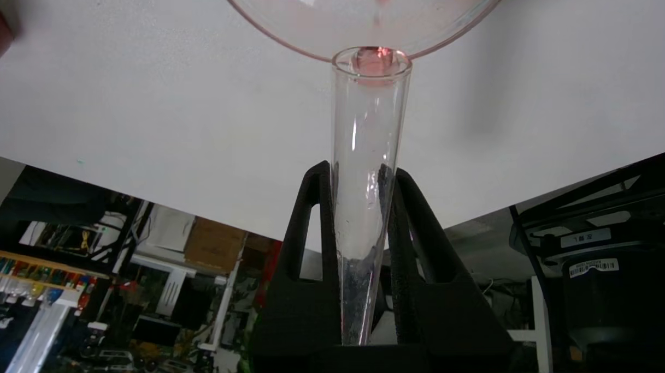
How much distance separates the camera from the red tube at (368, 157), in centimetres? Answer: 10.3 cm
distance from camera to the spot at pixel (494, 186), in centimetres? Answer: 26.0 cm
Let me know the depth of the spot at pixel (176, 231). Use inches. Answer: 99.7 in
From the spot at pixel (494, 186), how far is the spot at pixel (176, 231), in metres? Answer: 2.613 m
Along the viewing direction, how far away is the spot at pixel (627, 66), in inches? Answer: 6.0 in
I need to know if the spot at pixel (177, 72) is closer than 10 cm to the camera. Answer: nope
